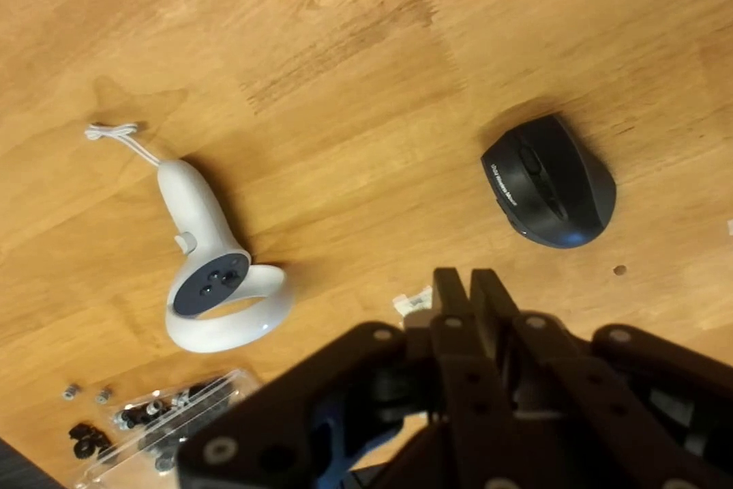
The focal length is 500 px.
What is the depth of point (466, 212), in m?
0.367
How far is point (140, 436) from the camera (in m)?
0.533
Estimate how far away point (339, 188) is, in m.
0.367
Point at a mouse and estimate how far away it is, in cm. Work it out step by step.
Location: (548, 182)
Edges: (504, 134), (596, 237)
Apparent size = sqrt((596 - 504)^2 + (237 - 134)^2) = 138 px
True size ≈ 9.4 cm
Distance = focal length * true size / apparent size = 500 * 9.4 / 138 = 34.1 cm
